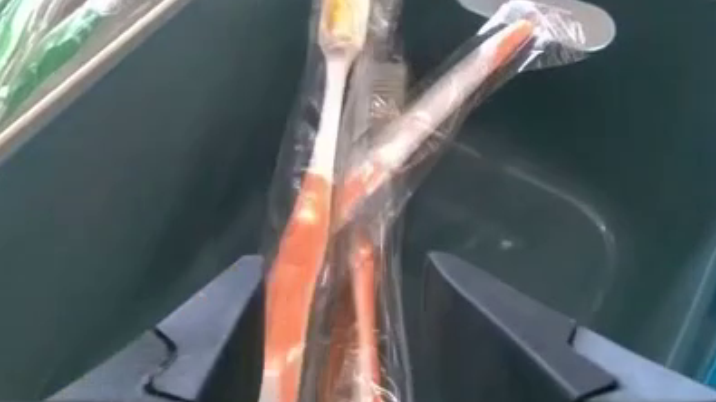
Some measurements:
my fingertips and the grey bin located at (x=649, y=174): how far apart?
0.100 m
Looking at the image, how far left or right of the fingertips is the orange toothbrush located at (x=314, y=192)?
left 0.006 m
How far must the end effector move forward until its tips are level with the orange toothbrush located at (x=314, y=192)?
0.048 m
